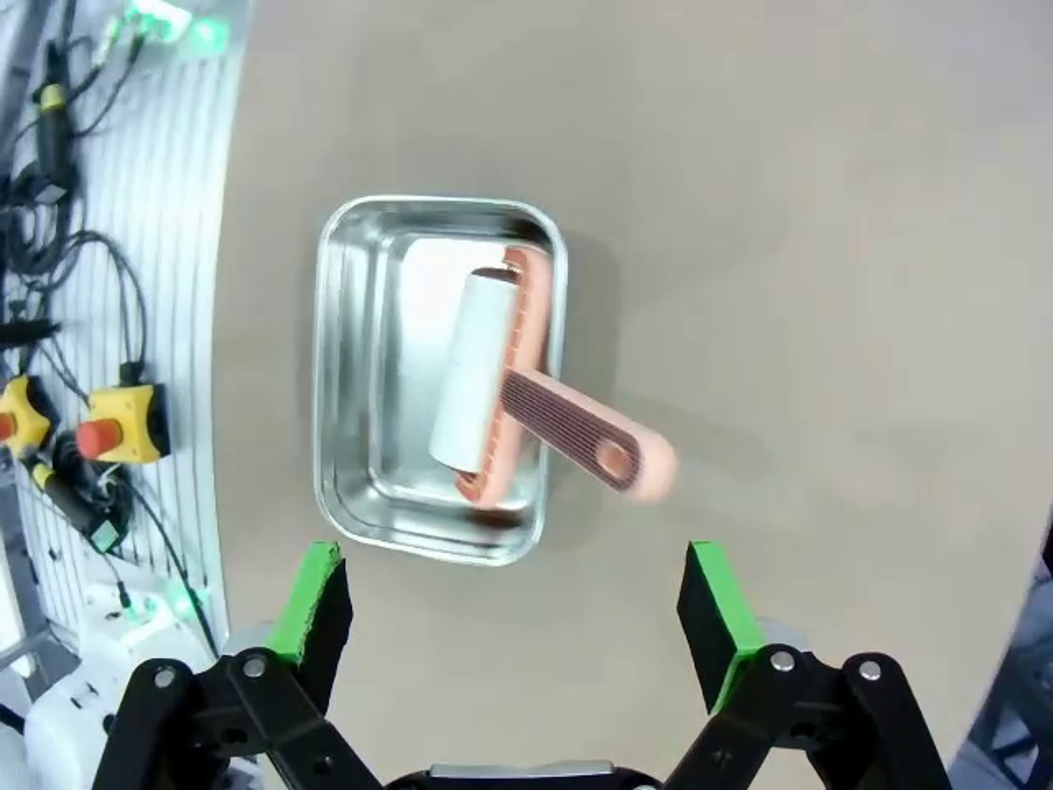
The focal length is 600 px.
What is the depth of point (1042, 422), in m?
0.290
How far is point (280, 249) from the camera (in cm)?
35.8
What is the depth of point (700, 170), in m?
0.309
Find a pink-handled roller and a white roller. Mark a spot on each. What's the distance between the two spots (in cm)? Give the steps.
Pink-handled roller: at (496, 395), depth ≈ 29.4 cm
White roller: at (458, 432), depth ≈ 30.7 cm
Gap in the image plane ≈ 2.7 cm
Depth gap = 30.7 − 29.4 = 1.3 cm
Distance = √(gap in the image plane² + depth gap²) = √(2.7² + 1.3²) = 3.0 cm
